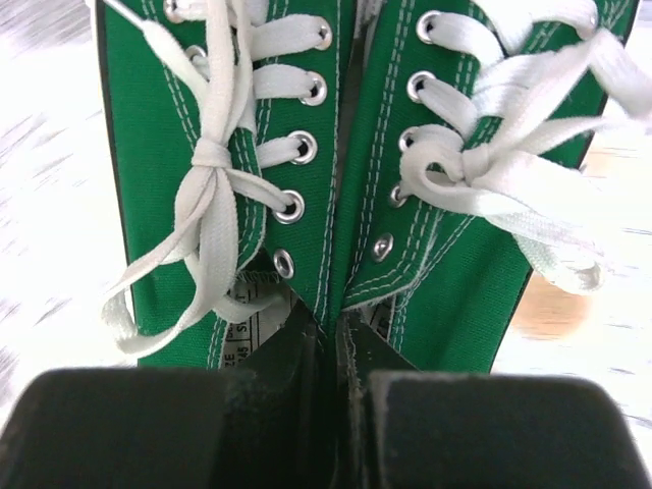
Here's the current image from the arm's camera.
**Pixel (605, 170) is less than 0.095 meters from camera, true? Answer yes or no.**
No.

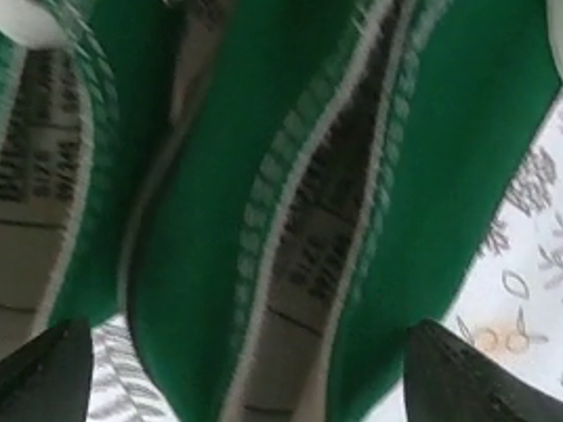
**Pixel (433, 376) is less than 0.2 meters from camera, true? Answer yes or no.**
Yes.

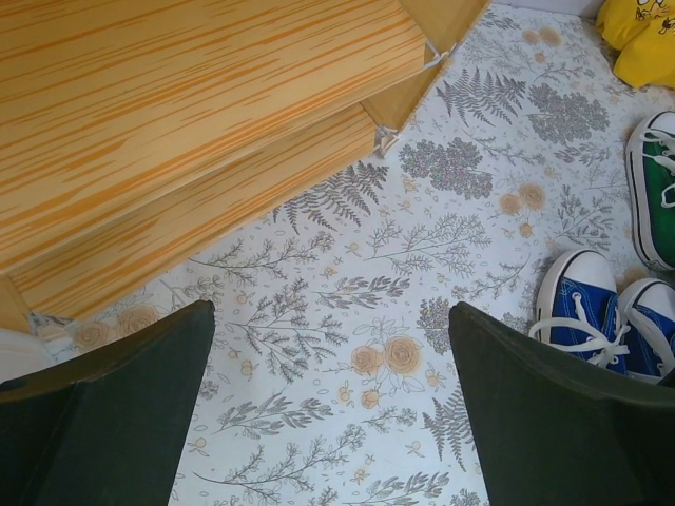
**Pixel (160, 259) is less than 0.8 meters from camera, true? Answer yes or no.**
Yes.

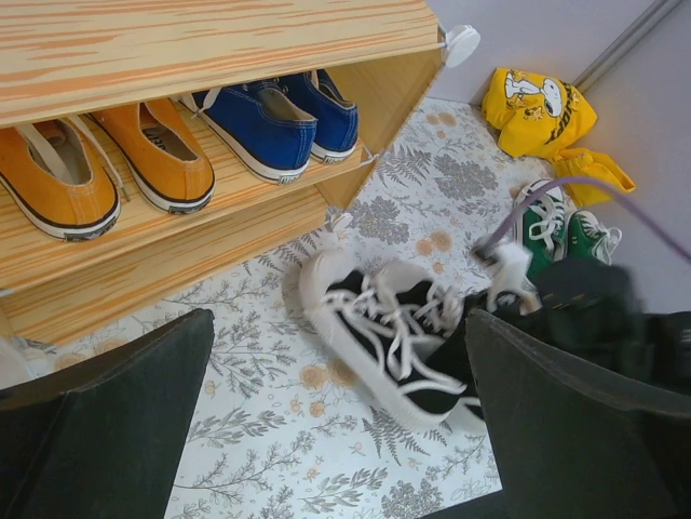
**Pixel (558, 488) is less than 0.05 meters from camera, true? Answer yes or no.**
No.

